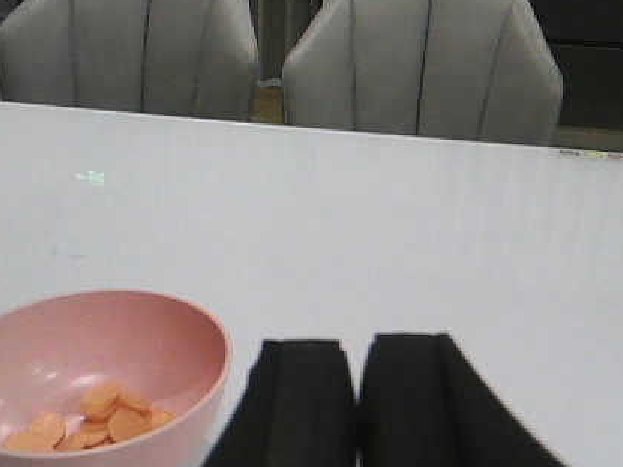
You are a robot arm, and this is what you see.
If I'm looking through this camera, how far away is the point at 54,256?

about 58.0 cm

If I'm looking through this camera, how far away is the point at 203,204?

about 68.5 cm

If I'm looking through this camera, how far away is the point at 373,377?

about 10.7 cm

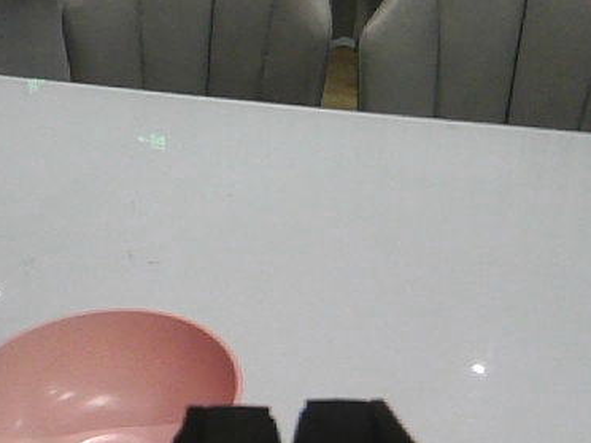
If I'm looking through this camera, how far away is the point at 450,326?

about 52.0 cm

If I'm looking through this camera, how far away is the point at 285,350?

about 48.9 cm

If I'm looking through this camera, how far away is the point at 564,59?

about 121.9 cm

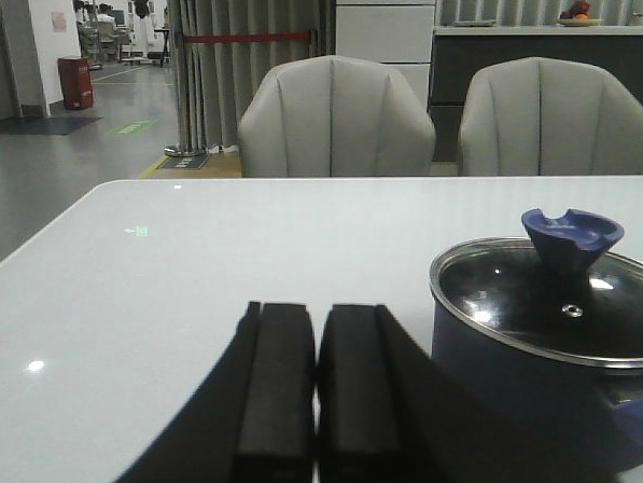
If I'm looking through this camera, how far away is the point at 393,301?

about 52.4 cm

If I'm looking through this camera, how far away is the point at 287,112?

about 130.4 cm

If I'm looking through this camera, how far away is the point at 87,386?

about 40.7 cm

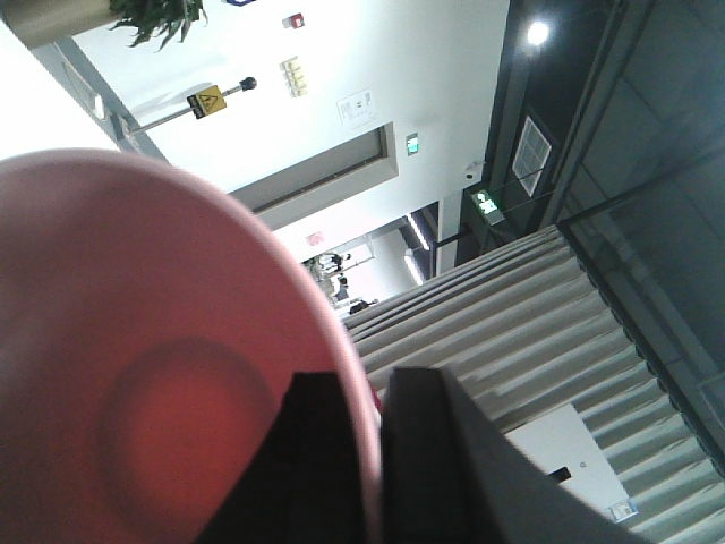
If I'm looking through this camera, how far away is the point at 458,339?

about 367.8 cm

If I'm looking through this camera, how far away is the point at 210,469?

about 14.6 cm

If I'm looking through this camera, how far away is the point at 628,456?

about 307.3 cm

